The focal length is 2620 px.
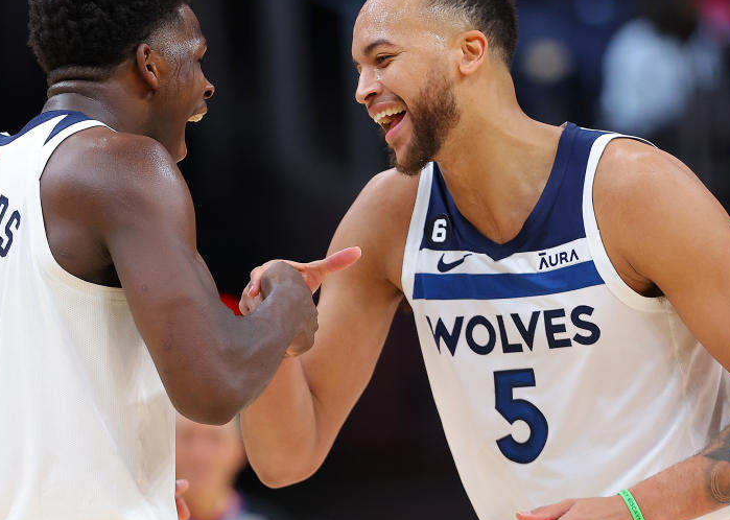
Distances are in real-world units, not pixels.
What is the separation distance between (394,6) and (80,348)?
1992mm

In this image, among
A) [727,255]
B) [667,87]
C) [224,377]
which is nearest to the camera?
[224,377]

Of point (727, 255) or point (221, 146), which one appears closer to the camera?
point (727, 255)

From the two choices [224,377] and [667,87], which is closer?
[224,377]

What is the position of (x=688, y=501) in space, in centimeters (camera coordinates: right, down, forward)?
(73, 55, 593)

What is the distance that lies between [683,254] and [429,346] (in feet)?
3.55

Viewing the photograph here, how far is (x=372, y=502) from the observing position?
58.4ft

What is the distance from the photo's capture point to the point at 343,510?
17884mm

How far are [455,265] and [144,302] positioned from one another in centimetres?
207

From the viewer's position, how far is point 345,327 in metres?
7.40

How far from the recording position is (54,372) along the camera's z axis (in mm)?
5276

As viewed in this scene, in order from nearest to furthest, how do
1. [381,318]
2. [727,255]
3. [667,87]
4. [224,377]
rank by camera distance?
[224,377], [727,255], [381,318], [667,87]

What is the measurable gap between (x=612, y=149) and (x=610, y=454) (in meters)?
0.78

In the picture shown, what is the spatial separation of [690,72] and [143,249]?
11.3m

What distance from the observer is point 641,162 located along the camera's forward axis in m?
6.52

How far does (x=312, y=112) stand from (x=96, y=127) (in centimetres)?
1286

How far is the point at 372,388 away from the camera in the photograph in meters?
17.7

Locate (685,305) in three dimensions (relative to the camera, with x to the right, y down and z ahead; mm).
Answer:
(768, 109, 6276)

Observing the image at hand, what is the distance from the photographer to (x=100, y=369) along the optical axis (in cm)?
535

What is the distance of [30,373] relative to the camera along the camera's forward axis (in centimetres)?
527

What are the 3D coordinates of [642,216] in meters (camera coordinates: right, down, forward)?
(0.67, -0.10, 6.35)

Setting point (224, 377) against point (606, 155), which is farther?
point (606, 155)

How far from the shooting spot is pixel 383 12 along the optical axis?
6980 mm
